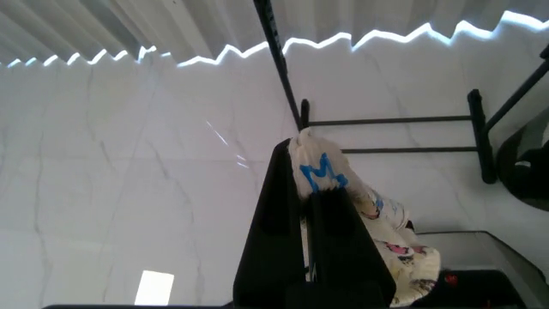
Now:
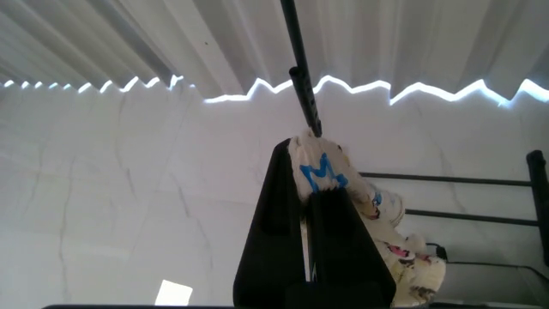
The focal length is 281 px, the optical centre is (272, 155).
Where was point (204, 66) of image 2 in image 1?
[173, 33]
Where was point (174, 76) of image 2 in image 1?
[143, 49]
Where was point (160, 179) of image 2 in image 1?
[136, 146]
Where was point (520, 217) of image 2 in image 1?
[463, 145]
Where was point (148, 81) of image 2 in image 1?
[116, 54]
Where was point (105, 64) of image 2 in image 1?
[72, 37]
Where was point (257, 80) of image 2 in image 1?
[226, 46]
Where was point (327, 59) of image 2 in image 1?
[292, 23]
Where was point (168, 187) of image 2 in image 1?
[145, 153]
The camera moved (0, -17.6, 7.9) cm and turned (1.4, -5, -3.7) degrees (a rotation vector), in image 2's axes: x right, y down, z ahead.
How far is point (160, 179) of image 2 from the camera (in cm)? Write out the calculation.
Same point in image 1: (136, 146)
Lens distortion: small
Without the rotation = (136, 146) rotated by (-1.4, 5, 3.7) degrees = (166, 145)
Shift in y = 145 - 179 = -34 px
Pixels from centre = 145 - 155 = -10 px
Depth = (focal length × move down - pixels from centre × move ahead) / shift = (281 × (-17.6) - (-10) × 7.9) / (-34) = (-4945.6 - (-79)) / (-34) = -4866.6 / (-34) = 143.1 cm
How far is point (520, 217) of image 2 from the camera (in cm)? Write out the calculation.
Same point in image 1: (463, 145)
Lens distortion: small
Without the rotation = (463, 145) rotated by (-1.4, 5, 3.7) degrees = (501, 165)
Shift in y = 165 - 217 = -52 px
Pixels from centre = 165 - 155 = 10 px
Depth = (focal length × move down - pixels from centre × move ahead) / shift = (281 × (-17.6) - 10 × 7.9) / (-52) = (-4945.6 - 79) / (-52) = -5024.6 / (-52) = 96.6 cm
